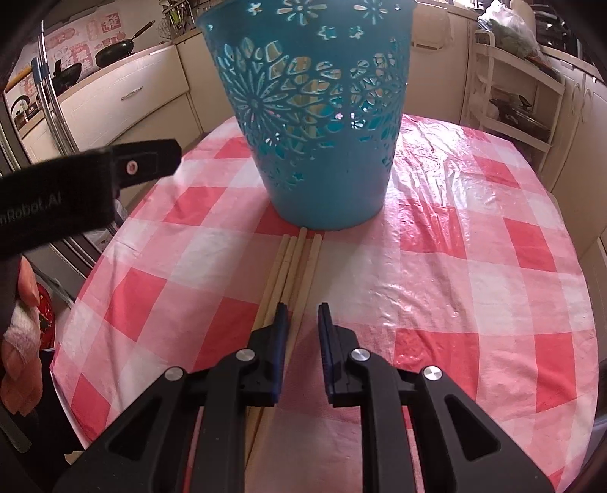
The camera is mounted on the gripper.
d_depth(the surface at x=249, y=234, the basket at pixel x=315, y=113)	83 millimeters
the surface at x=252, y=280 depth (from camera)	153 millimeters
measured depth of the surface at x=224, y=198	212 millimeters
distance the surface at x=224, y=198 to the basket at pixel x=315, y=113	142 millimeters
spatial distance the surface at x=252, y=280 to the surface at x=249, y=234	43 millimeters
